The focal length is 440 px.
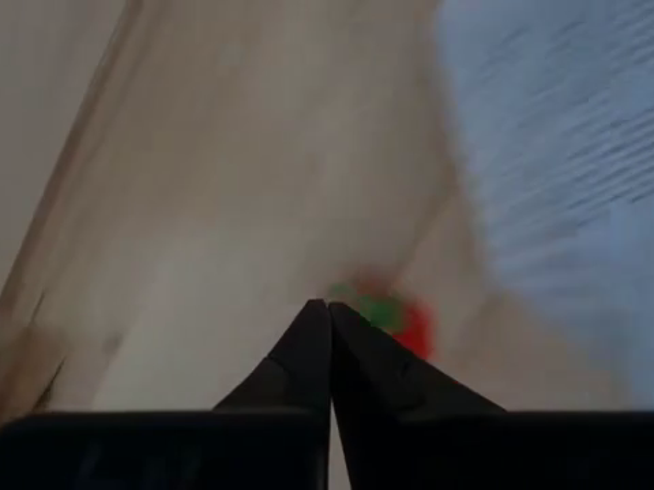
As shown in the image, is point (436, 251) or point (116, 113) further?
point (436, 251)

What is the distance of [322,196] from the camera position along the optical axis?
0.175 meters

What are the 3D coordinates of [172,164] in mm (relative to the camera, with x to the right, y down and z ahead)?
(-56, -29, 154)

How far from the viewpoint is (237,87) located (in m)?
0.153

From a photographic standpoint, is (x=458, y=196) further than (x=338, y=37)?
Yes

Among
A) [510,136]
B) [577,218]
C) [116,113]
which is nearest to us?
[116,113]

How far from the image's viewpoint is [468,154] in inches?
7.22

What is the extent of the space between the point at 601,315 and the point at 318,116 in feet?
0.480

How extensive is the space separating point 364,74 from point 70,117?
0.105 meters

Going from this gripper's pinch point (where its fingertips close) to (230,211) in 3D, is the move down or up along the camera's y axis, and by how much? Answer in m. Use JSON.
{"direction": "up", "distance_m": 0.033}

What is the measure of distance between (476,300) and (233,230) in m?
0.118

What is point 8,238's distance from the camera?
0.144 metres

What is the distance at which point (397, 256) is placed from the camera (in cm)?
19.3

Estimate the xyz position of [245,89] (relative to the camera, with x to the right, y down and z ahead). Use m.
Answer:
(-0.029, -0.055, 0.154)

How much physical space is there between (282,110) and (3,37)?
9.1 cm

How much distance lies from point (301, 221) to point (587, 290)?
0.128 metres

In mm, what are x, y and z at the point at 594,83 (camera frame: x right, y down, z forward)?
(109, -66, 191)

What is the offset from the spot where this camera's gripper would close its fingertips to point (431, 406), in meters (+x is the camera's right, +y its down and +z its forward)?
(0.014, 0.001, -0.050)

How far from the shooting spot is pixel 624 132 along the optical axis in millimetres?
203

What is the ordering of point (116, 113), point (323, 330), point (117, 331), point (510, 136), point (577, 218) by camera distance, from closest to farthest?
point (323, 330) < point (116, 113) < point (117, 331) < point (510, 136) < point (577, 218)

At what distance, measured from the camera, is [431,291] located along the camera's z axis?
0.668 ft

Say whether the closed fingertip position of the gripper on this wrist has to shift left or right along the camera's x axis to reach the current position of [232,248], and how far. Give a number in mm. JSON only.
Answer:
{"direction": "left", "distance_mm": 37}

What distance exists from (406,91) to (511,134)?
4.8cm

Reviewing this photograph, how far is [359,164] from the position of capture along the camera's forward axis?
0.175 meters

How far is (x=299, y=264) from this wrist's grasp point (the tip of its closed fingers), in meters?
0.073

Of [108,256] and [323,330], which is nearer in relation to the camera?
[323,330]

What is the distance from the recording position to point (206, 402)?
187 millimetres
